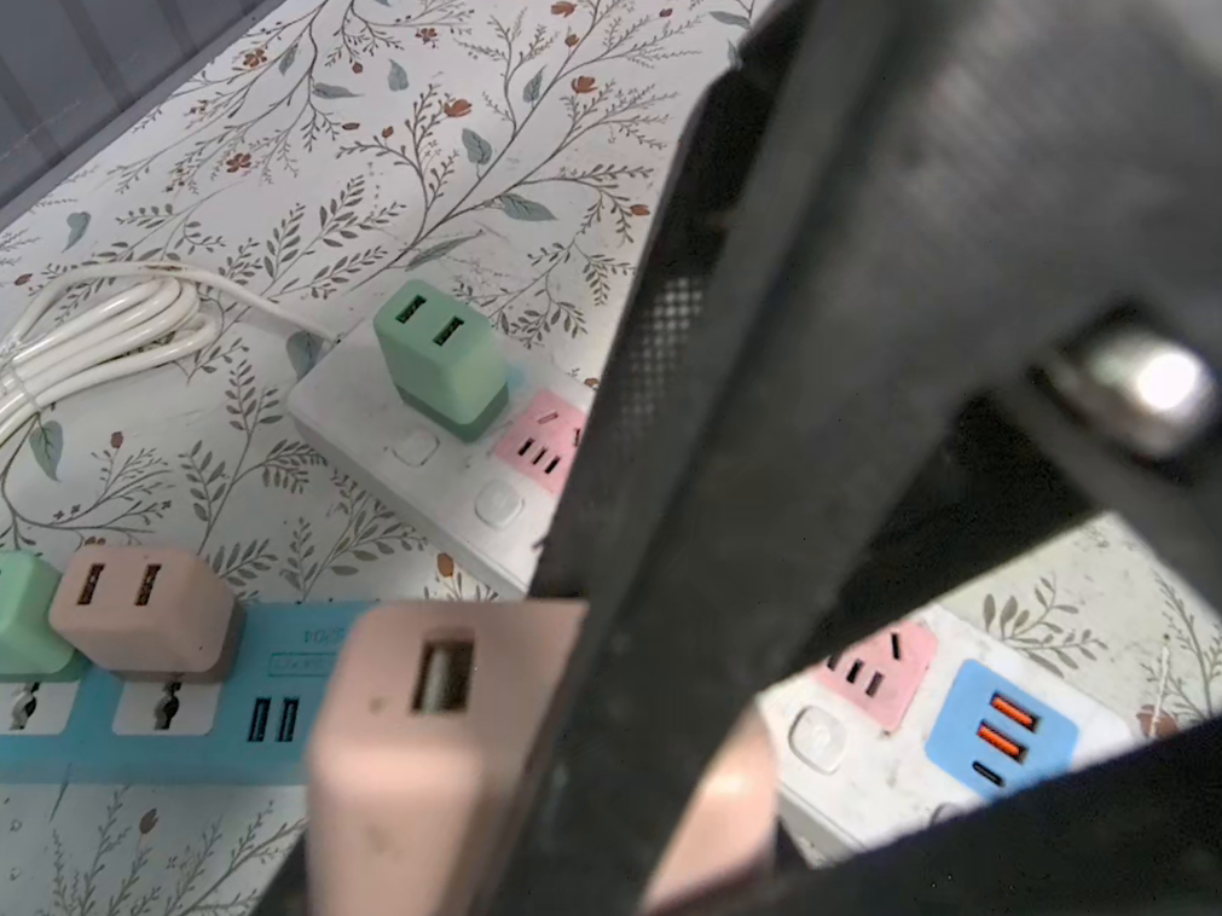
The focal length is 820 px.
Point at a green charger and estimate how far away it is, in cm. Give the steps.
Location: (440, 361)
Edges: (377, 314), (506, 401)
Span in pixels = √((506 − 377)² + (401 − 314)²) = 156 px
Actual span ≈ 5.5 cm
Depth = focal length × actual span ÷ span in pixels = 820 × 5.5 ÷ 156 = 28.9 cm
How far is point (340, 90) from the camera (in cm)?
49.2
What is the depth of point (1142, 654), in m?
0.278
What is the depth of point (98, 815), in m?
0.279
